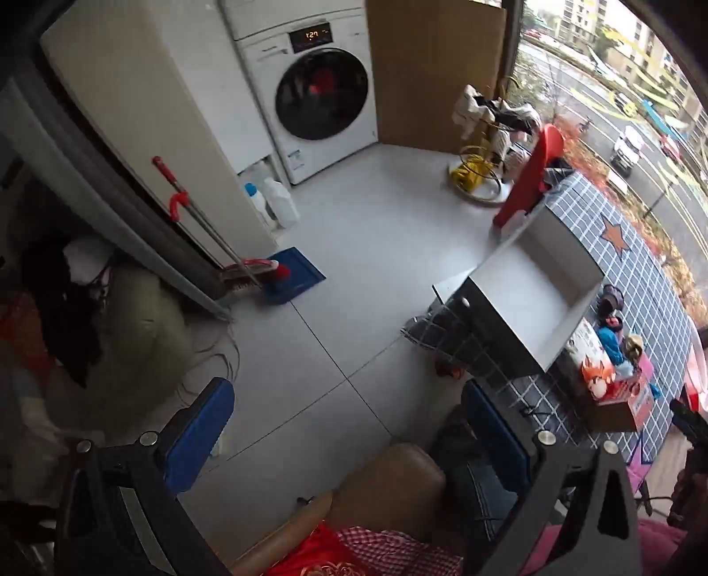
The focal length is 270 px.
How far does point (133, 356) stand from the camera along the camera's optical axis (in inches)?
26.22

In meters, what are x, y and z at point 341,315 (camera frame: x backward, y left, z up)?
(-1.100, 0.023, -0.052)

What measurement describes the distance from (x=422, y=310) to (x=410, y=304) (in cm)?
5.6

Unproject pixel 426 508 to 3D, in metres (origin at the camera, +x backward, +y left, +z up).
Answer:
(-0.415, -0.160, -0.416)

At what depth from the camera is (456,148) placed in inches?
49.22

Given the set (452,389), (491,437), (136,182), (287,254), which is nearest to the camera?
(491,437)

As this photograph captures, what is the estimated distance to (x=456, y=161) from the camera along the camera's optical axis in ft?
4.381

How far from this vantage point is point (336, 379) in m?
1.004

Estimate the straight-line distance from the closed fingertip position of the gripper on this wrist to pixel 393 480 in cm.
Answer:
47.9

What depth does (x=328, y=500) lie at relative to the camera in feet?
1.582

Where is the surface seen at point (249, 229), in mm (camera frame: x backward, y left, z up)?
(-1035, 398, 299)

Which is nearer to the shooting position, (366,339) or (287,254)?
(366,339)

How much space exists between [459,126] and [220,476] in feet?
6.746

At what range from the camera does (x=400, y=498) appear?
43.7 centimetres

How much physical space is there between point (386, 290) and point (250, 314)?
23.82 inches

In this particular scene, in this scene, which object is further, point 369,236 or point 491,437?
point 369,236

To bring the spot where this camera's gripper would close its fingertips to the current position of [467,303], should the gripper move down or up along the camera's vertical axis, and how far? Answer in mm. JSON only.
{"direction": "up", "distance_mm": 33}

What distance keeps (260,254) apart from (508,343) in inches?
42.78

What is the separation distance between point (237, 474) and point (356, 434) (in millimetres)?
532

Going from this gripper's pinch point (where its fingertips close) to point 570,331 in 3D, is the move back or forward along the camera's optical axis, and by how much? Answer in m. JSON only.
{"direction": "forward", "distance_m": 0.222}

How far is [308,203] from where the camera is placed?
134.7 centimetres

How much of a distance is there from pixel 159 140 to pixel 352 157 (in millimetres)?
1143

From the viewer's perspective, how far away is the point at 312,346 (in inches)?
41.90

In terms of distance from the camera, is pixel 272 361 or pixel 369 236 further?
pixel 369 236

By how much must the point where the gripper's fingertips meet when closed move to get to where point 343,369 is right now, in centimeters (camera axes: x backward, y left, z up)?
(-88.6, 1.5, -22.0)

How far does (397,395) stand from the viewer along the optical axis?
0.956m

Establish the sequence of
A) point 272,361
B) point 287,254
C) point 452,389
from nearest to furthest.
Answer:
point 452,389, point 272,361, point 287,254
